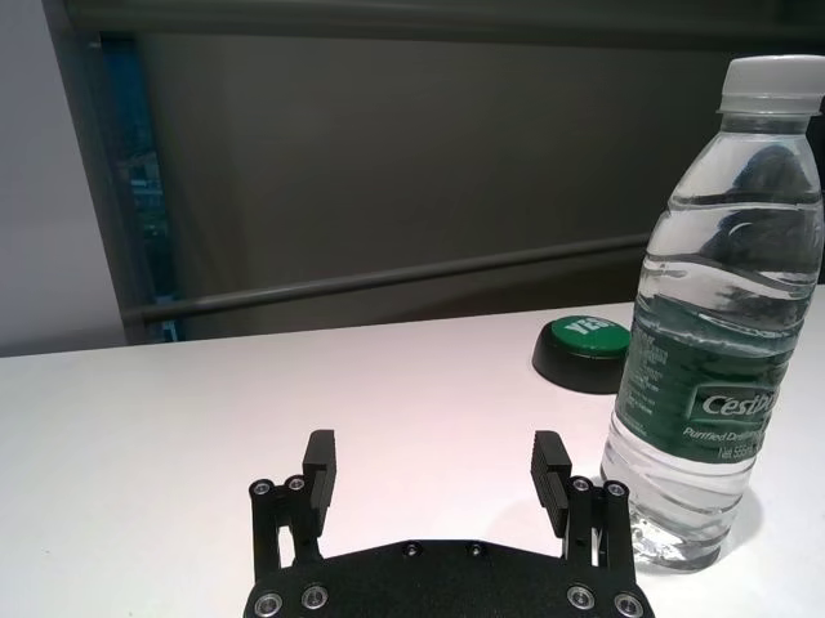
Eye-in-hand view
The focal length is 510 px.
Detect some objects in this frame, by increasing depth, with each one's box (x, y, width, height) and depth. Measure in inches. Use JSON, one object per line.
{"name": "clear plastic water bottle", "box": [602, 55, 223, 515], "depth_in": 7.9}
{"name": "green push button", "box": [550, 315, 80, 43], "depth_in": 16.3}

